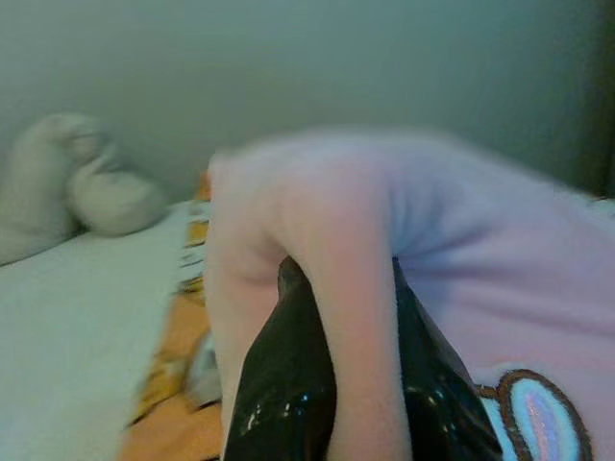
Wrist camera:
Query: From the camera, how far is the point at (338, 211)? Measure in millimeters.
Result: 71
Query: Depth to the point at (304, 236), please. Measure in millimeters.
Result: 71
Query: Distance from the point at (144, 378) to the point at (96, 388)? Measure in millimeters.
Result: 64
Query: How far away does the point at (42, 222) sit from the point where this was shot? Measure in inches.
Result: 35.6
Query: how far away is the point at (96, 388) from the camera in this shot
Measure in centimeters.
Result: 48.8
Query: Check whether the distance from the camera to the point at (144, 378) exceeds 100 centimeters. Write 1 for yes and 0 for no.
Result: 0
